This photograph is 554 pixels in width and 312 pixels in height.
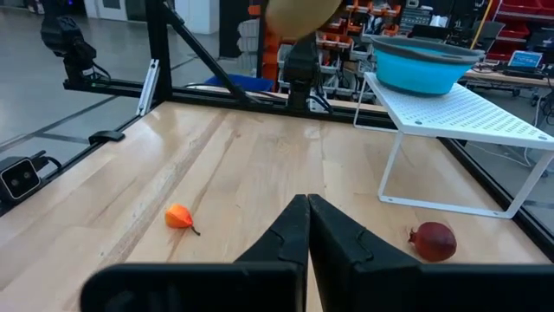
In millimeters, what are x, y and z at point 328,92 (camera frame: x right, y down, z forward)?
(399, -519, 2229)

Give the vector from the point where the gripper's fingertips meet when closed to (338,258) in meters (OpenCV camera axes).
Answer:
(0.004, 0.005, -0.043)

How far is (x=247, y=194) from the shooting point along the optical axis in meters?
0.440

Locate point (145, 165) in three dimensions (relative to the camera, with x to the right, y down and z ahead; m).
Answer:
(-0.229, 0.014, 0.482)

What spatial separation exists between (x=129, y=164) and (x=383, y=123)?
1.954 feet

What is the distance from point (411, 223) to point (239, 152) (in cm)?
32.6

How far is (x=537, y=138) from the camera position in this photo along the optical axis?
38.4 cm

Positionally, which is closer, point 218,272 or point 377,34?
point 218,272

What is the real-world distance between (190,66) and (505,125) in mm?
4063

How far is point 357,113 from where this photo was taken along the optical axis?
28.37 inches

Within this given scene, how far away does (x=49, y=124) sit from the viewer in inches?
89.74

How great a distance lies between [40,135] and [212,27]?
3542 millimetres

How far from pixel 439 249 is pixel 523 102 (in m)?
4.615

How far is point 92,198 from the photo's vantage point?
0.399 m

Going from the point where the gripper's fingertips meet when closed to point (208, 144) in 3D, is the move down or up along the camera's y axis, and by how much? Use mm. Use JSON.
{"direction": "up", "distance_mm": 46}

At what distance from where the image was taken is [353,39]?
2.131 meters

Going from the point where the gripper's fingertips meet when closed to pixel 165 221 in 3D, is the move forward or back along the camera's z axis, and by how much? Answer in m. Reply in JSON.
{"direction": "forward", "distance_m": 0.258}

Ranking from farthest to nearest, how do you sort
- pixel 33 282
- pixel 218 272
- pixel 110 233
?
pixel 110 233 > pixel 33 282 > pixel 218 272

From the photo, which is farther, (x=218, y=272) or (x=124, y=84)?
(x=124, y=84)

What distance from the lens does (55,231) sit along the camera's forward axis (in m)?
0.339

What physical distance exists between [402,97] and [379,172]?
143 mm

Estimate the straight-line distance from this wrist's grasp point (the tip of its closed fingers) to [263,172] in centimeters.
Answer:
38.9

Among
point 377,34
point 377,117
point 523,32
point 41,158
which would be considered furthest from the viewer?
point 523,32

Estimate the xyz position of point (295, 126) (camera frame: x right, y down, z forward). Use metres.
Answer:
(0.042, -0.078, 0.691)

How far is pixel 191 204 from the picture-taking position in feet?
1.331

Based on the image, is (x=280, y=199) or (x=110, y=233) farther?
(x=280, y=199)

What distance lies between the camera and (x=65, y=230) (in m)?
0.343
